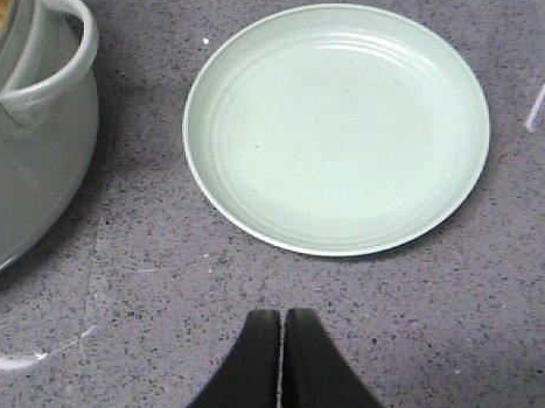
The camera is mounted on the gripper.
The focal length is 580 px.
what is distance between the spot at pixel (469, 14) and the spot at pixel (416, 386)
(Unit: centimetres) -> I get 28.5 centimeters.
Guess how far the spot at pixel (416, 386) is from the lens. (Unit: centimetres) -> Its depth is about 32.3 centimeters.
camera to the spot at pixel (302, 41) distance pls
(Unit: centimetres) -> It's 42.5 centimeters away.
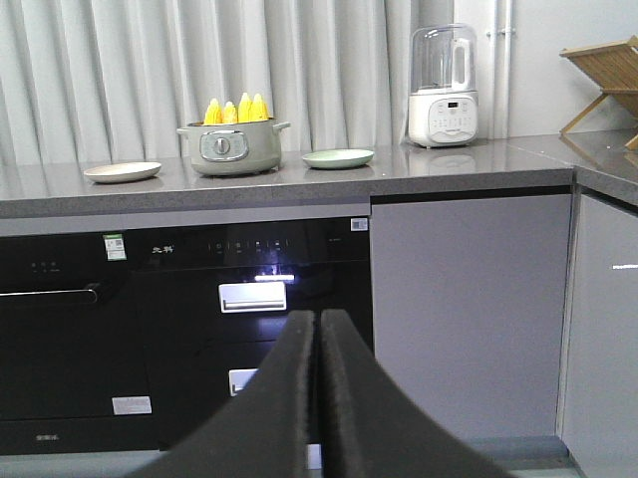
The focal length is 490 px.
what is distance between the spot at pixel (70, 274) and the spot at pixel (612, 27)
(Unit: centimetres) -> I get 175.4 centimeters.
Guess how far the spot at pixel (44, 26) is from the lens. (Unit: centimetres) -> Its depth is about 166.0 centimeters.
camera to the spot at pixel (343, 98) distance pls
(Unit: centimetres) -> It's 168.6 centimeters away.
